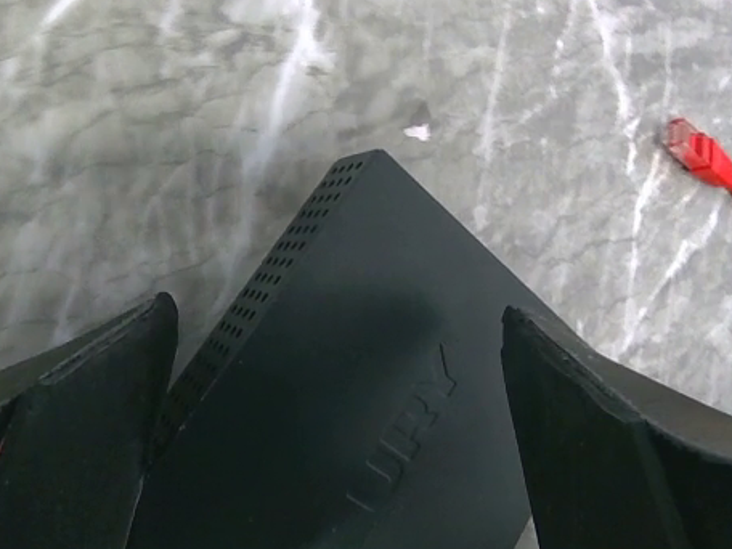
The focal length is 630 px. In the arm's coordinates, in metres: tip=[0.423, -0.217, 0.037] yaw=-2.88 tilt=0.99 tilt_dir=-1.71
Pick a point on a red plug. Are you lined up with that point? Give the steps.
Red plug: pixel (697, 151)
Going straight down, the gripper lands at: (337, 317)
Gap right in the picture ≈ 0.165 m
Gap up in the picture ≈ 0.055 m
Picture right, in the arm's axes = (cos(yaw), sin(yaw)) = (cos(-2.88), sin(-2.88)) = (-0.966, -0.259)
Picture up, in the arm's axes = (-sin(yaw), cos(yaw)) = (0.259, -0.966)
Move = gap right · picture right + gap up · picture up = 0.165 · (-0.966, -0.259) + 0.055 · (0.259, -0.966) = (-0.145, -0.096) m
Goal = tip + move = (0.423, -0.217) + (-0.145, -0.096) = (0.278, -0.313) m
Distance to move = √((-0.145)² + (-0.096)²) = 0.174 m
Lined up (within 0.02 m)? 0.174 ≥ 0.02, so no
